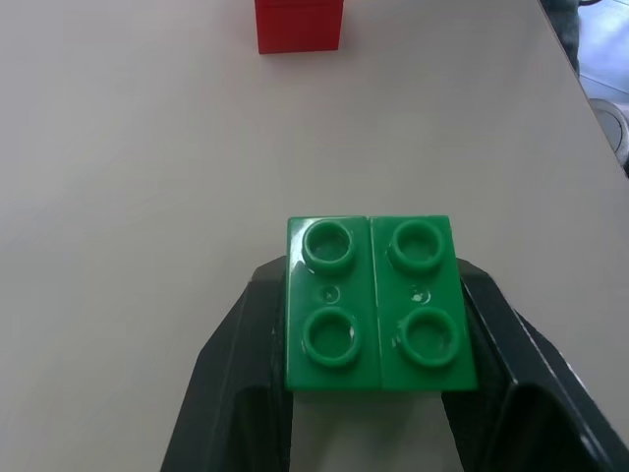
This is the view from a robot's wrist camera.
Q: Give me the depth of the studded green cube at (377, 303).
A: 0.071m.
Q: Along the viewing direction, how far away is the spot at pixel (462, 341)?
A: Maybe 0.068m.
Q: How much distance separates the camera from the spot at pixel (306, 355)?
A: I'd say 0.069m.
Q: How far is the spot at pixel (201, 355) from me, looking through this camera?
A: I'd say 0.064m.
